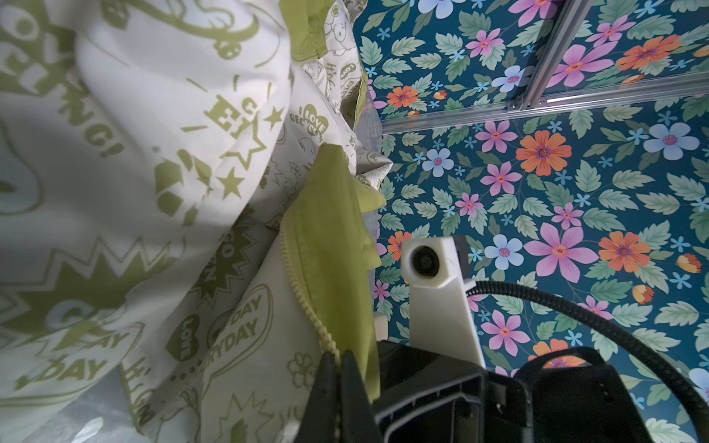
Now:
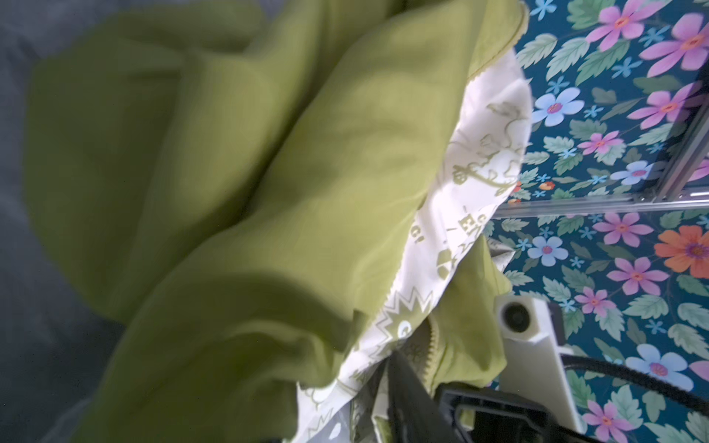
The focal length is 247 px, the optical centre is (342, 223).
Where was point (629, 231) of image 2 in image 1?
[500, 138]
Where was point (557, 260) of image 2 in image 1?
[445, 171]
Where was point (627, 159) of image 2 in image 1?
[506, 63]
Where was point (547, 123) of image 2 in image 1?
[438, 14]
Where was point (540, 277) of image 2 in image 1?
[430, 188]
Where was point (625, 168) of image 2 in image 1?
[503, 74]
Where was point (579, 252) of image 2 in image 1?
[462, 161]
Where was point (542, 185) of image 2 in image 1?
[436, 94]
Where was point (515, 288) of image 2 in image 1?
[410, 201]
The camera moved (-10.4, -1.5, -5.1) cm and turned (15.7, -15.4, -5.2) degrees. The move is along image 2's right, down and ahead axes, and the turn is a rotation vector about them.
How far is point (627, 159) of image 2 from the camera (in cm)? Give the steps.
Match in image 1: (506, 63)
Lens distortion: small, but non-square pixels can throw off triangulation
Depth ~ 55.8 cm
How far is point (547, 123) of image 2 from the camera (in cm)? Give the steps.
Match in image 1: (438, 14)
Lens distortion: small, but non-square pixels can throw off triangulation
Depth ~ 53.3 cm
